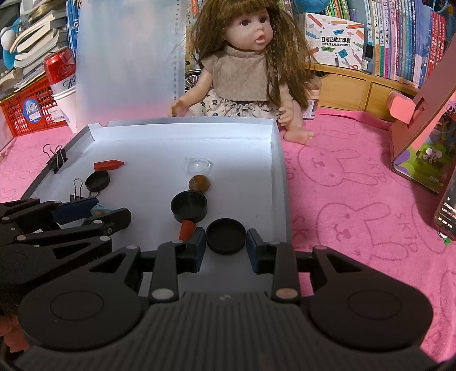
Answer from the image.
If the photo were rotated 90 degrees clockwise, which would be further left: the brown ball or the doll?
the brown ball
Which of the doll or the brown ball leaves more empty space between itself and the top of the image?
the brown ball
